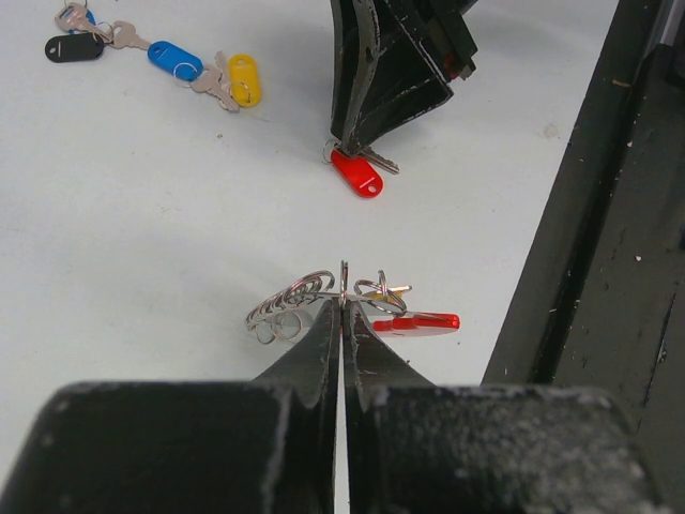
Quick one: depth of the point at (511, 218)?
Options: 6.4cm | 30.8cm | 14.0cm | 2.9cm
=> 30.8cm
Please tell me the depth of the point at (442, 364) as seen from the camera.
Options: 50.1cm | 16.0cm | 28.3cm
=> 28.3cm
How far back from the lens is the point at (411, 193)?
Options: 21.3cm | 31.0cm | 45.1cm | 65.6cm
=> 31.0cm
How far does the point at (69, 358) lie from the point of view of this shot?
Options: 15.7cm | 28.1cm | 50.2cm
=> 28.1cm
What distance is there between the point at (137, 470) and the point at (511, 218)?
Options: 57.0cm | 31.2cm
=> 31.2cm
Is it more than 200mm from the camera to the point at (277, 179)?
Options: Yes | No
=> Yes
